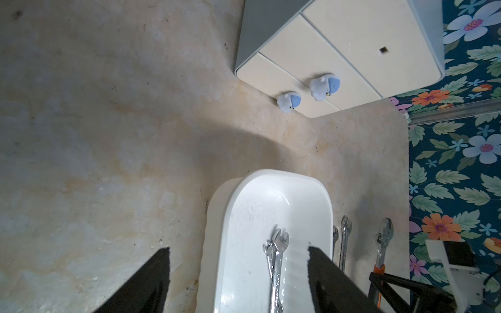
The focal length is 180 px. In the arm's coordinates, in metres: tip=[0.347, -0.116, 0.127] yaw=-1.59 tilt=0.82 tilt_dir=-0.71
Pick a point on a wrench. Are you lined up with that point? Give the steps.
Wrench: pixel (280, 244)
Going straight down, the gripper lands at: (183, 220)
Offset right in the image ≈ 0.134 m
Offset up in the image ≈ -0.043 m
Image right, in the arm's axes = (cos(yaw), sin(yaw)) = (cos(-1.59), sin(-1.59)) = (-0.019, -1.000)
Image up, in the arm's axes = (-sin(yaw), cos(yaw)) = (1.000, -0.019)
Move = offset right × image right + offset up × image up = 0.134 × (-0.019, -1.000) + (-0.043) × (1.000, -0.019) = (-0.046, -0.133) m
New position = tip + move = (0.347, -0.116) + (-0.046, -0.133) = (0.301, -0.249) m
Length of the move = √((-0.046)² + (-0.133)²) = 0.141 m
Lined up (within 0.02 m)? 0.141 ≥ 0.02, so no
